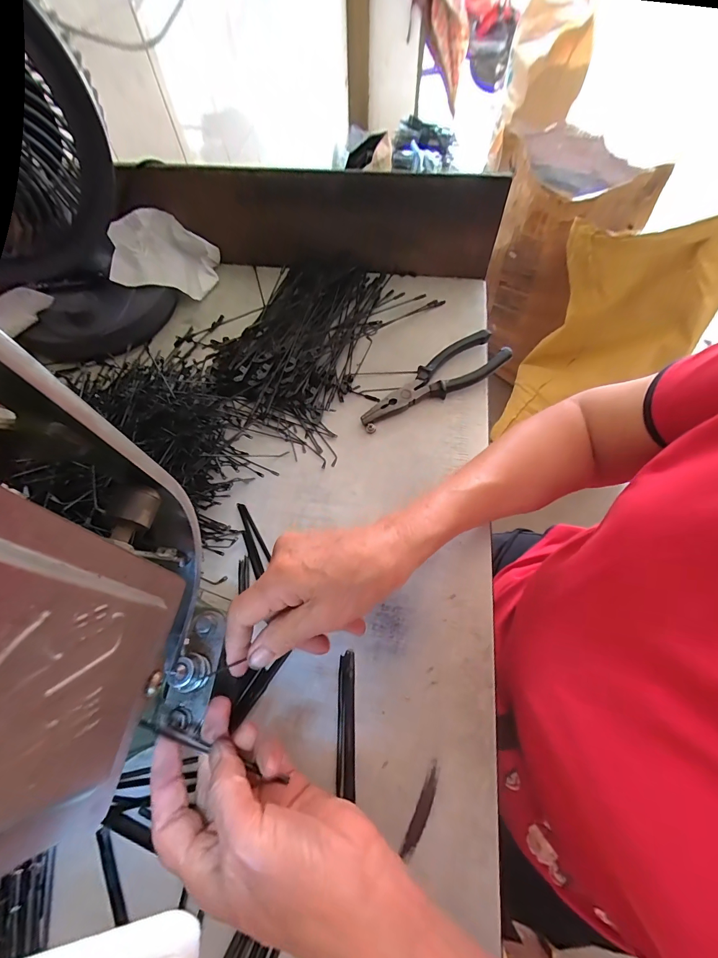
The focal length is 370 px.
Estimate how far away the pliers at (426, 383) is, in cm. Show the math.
Opposite edges: (360, 421), (509, 348)
Real span across the line of sight ≈ 18.0 cm
Apparent span = √((509 - 360)² + (421 - 348)²) = 166 px
Distance from the camera = focal length × real span / apparent span = 370 × 18.0 / 166 = 40.1 cm
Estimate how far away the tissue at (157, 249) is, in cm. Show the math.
Opposite edges: (111, 255), (220, 255)
Real span across the line of sight ≈ 13.5 cm
Apparent span = 220 - 111 = 109 px
Distance from the camera = focal length × real span / apparent span = 370 × 13.5 / 109 = 45.8 cm
